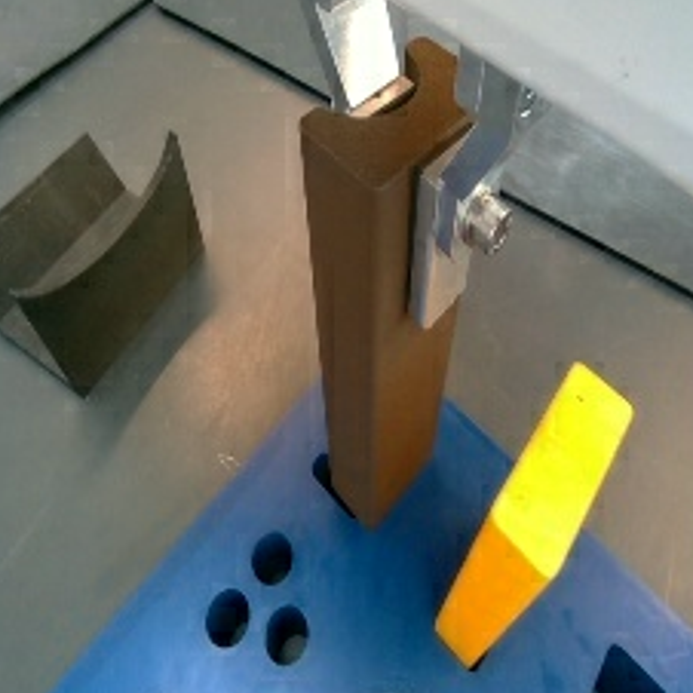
Q1. The tall yellow notched block located at (x=532, y=525) — real length, in cm? Tell me briefly.
A1. Around 10.7 centimeters, longest side.

Q2. Let me know the depth of the blue board located at (x=363, y=605). Give it in cm. Answer in a sentence.
A2. It's roughly 21.4 centimeters from the lens.

Q3. From where this photo was taken, how far away is the tall yellow notched block located at (x=532, y=525), in cm? Tell me briefly.
A3. About 12.8 centimeters from the camera.

